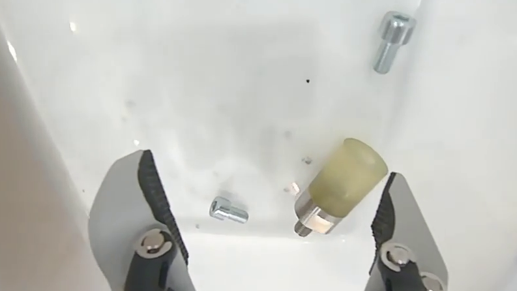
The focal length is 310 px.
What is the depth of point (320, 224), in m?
0.155
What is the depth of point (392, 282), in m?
0.084
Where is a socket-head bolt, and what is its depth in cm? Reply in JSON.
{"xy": [391, 41], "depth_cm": 12.3}
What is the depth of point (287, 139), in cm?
15.5
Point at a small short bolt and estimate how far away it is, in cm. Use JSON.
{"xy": [229, 211], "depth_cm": 18.3}
